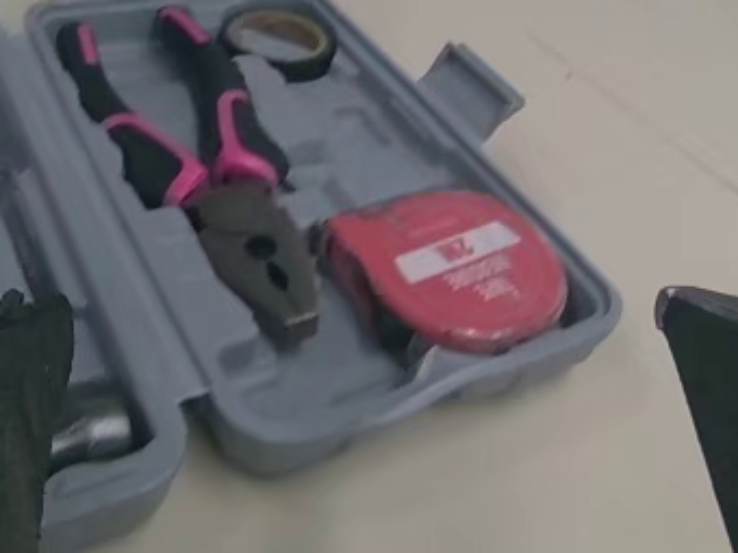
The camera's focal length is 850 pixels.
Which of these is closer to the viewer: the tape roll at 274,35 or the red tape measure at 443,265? The red tape measure sits closer.
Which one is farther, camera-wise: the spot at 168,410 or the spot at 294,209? the spot at 294,209
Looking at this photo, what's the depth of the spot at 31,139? Maybe 23.4 cm.
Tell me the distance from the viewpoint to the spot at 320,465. 20.3 cm, roughly.
